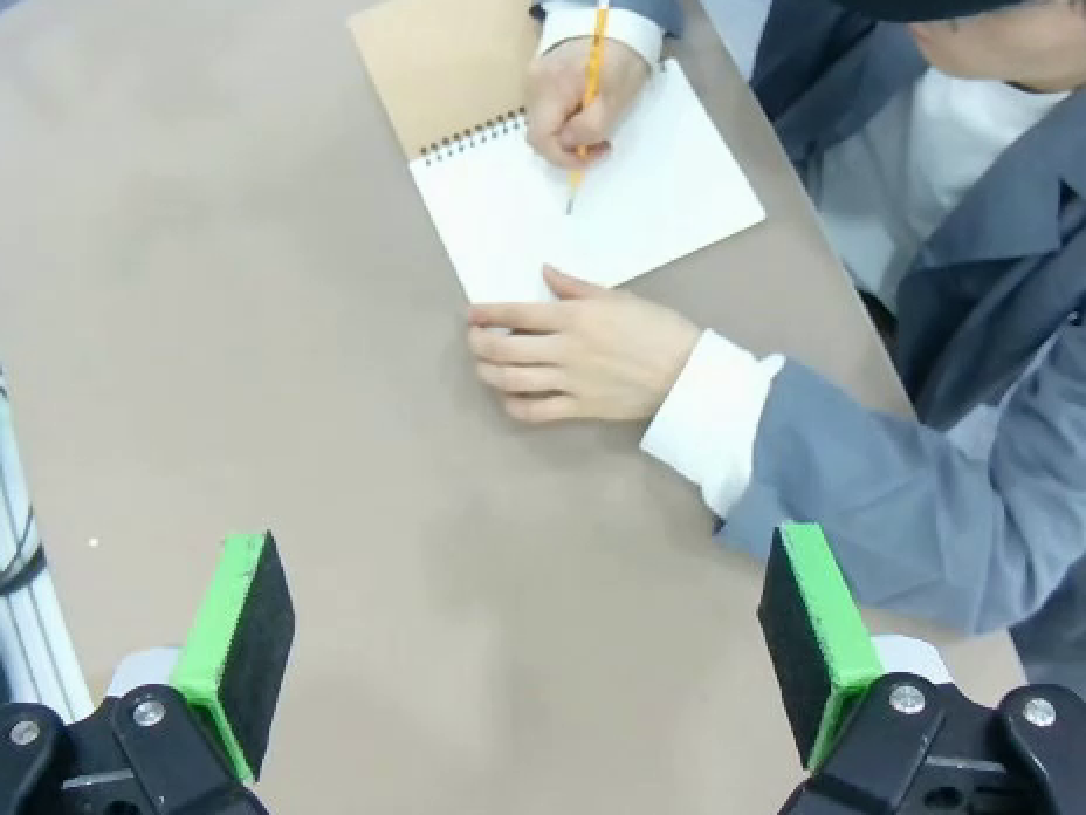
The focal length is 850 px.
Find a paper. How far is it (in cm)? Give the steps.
Position in the image: (670, 193)
Edges: (446, 249), (716, 136)
Apparent size = sqrt((716 - 446)**2 + (249 - 136)**2) = 293 px
Real size ~ 20.6 cm
Distance = focal length * real size / apparent size = 850 * 20.6 / 293 = 59.8 cm
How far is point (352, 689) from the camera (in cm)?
48.9
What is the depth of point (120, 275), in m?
0.545
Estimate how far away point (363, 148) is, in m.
0.577
